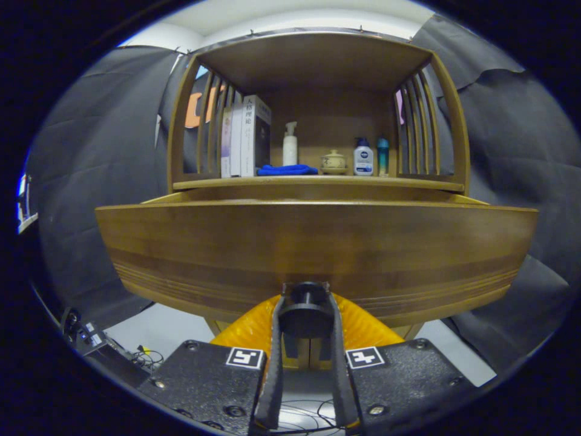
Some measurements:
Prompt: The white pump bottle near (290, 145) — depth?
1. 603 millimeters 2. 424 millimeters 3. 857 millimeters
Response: 1

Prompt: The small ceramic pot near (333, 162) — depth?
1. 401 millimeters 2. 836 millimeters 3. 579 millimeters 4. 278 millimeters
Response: 3

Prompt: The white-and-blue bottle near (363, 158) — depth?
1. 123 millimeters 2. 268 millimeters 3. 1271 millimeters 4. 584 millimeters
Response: 4

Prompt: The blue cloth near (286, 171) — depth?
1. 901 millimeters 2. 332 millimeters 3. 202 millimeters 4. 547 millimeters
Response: 4

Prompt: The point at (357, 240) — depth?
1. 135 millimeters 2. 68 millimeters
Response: 1

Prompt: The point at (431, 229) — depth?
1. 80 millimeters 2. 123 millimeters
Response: 2

